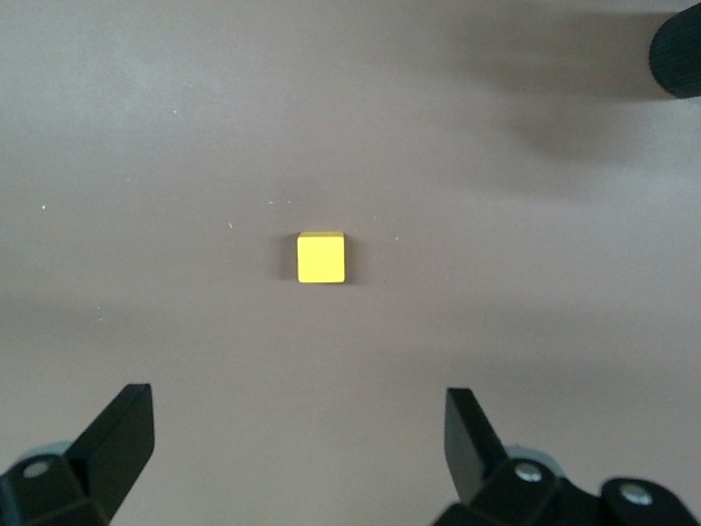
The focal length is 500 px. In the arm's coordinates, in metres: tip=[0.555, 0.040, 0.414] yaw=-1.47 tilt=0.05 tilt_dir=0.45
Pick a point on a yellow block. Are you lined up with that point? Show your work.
Yellow block: at (321, 249)
Going straight down, the gripper lands at: (329, 251)
Gap right in the image ≈ -0.009 m
Gap up in the image ≈ 0.001 m
Image right, in the arm's axes = (cos(yaw), sin(yaw)) = (cos(-1.47), sin(-1.47)) = (0.101, -0.995)
Image up, in the arm's axes = (-sin(yaw), cos(yaw)) = (0.995, 0.101)
Move = gap right · image right + gap up · image up = -0.009 · (0.101, -0.995) + 0.001 · (0.995, 0.101) = (0.000, 0.009) m
Goal = tip + move = (0.555, 0.040) + (0.000, 0.009) = (0.555, 0.049) m
Length of the move = √(0.000² + 0.009²) = 0.009 m
Lined up (within 0.02 m)? 0.009 < 0.02, so yes
